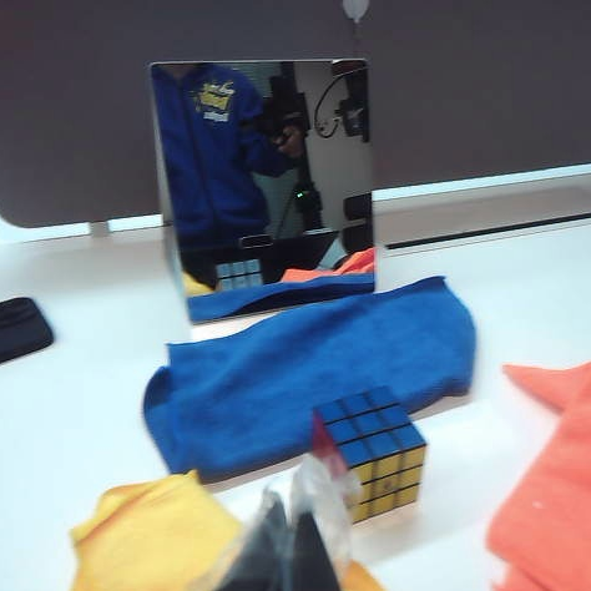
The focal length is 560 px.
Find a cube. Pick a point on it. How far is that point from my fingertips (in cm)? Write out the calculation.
Where the fingertips would meet: at (288, 527), depth ≈ 9.5 cm
Cube: at (370, 453), depth ≈ 34.9 cm
Ahead = object depth - fingertip depth = 34.9 - 9.5 = 25.4 cm
Right of the fingertips ≈ 2.6 cm
Down from the fingertips ≈ 5.6 cm
Straight-line distance = √(ahead² + right² + down²) = √(25.4² + 2.6² + 5.6²) = 26.1 cm
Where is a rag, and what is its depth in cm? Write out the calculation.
Location: (309, 367)
Edge pixels: (146, 427), (475, 330)
Size in pixels = √((475 - 146)² + (427 - 330)²) = 343 px
Real size ≈ 29.8 cm
Depth = focal length × real size / size in pixels = 560 × 29.8 / 343 = 48.7 cm
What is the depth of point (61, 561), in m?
0.342
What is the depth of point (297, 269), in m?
0.572
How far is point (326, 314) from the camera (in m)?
0.533
